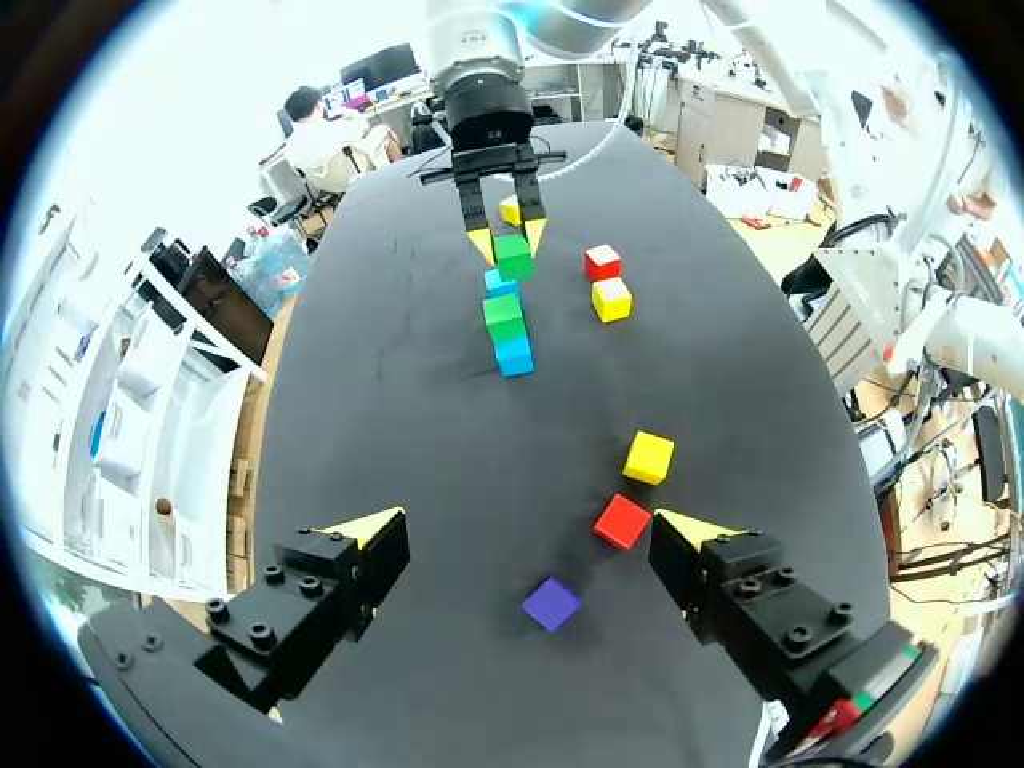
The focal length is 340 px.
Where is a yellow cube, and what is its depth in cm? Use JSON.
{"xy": [648, 460], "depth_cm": 23.8}
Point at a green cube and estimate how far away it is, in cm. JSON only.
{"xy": [509, 247], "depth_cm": 28.3}
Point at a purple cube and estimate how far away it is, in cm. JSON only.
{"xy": [552, 604], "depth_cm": 19.9}
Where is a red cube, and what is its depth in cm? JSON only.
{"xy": [620, 524], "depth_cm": 22.0}
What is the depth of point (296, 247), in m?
1.56
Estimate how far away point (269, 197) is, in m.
1.33
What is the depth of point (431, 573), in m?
0.24
